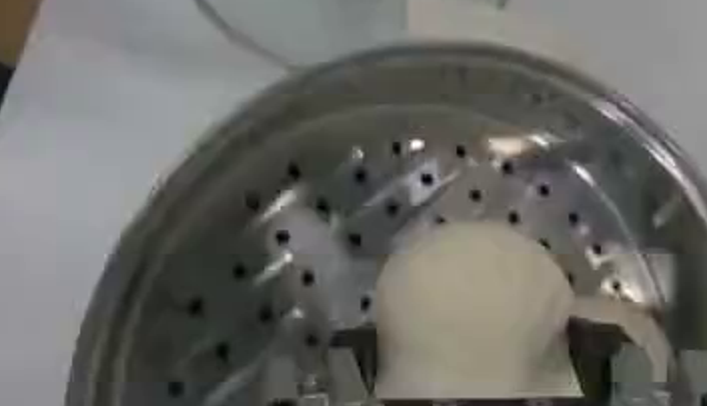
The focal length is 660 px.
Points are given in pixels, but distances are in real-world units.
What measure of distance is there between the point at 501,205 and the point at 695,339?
11.7 cm

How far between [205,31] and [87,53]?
0.264 feet

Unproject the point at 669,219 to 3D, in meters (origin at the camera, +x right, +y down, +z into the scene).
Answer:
(0.154, 0.008, 0.301)

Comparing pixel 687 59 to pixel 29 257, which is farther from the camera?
pixel 687 59

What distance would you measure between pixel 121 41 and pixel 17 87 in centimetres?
7.3

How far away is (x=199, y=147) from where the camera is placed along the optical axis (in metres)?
0.256

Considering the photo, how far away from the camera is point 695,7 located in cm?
57.4

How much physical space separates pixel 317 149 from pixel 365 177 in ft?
0.084

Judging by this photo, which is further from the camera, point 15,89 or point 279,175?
point 15,89

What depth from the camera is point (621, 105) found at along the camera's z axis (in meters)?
0.292

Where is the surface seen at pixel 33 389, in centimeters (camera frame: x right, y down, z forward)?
(-19.4, 11.4, 43.2)

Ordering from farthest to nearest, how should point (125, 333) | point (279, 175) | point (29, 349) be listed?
point (29, 349) > point (279, 175) > point (125, 333)

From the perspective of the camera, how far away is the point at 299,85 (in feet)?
0.861

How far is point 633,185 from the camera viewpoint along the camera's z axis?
305 mm

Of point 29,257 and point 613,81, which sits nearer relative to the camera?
point 29,257

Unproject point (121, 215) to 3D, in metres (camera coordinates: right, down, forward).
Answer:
(-0.153, 0.008, 0.462)

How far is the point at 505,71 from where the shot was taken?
28.3 centimetres

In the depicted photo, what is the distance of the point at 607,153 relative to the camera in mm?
303

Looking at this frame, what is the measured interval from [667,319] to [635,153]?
88 mm

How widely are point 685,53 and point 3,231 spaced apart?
1.840 feet

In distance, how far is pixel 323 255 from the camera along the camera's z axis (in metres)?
0.291

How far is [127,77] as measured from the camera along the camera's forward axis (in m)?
0.478

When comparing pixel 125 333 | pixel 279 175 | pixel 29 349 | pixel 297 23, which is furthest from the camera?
pixel 297 23
